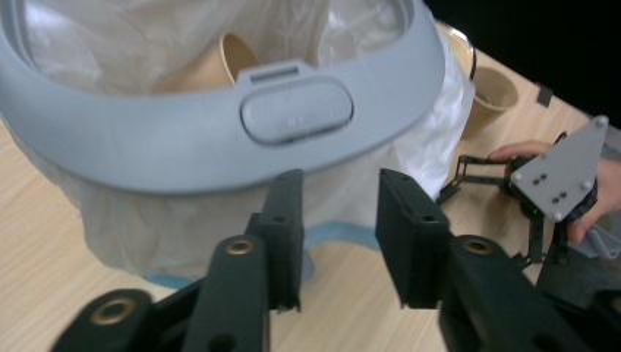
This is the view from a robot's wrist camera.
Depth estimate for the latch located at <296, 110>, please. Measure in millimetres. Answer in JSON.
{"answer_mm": 115}

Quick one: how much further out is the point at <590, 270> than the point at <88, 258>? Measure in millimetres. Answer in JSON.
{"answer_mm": 124}

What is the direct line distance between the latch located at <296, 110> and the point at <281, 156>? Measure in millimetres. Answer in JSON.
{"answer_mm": 18}

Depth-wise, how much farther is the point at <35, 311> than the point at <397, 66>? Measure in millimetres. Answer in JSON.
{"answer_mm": 150}

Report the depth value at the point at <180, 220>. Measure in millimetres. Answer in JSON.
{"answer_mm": 116}

